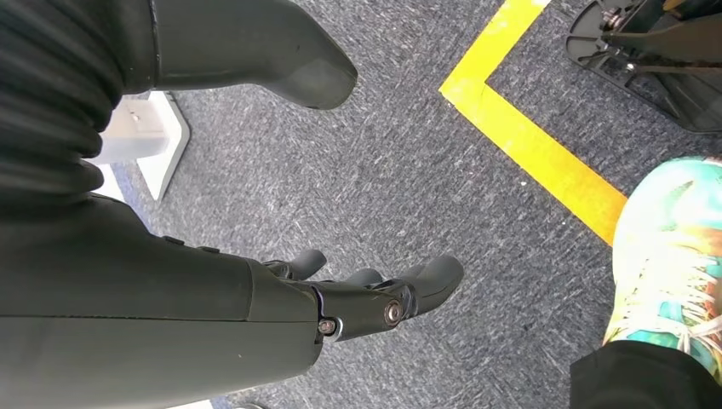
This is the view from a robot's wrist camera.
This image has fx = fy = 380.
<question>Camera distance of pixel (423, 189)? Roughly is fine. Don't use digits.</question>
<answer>seventy-nine centimetres</answer>
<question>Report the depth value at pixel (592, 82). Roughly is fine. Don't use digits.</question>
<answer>sixty-one centimetres</answer>
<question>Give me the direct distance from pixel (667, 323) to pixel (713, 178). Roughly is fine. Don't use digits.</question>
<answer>seventeen centimetres</answer>
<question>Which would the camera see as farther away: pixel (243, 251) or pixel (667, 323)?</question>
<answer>pixel (243, 251)</answer>
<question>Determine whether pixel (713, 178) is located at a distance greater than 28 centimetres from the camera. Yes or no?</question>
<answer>yes</answer>
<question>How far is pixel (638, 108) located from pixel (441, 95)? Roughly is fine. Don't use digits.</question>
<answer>thirty-three centimetres</answer>
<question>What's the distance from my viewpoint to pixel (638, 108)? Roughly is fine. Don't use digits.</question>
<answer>fifty-seven centimetres</answer>
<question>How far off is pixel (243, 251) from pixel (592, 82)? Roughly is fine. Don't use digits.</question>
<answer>ninety-seven centimetres</answer>
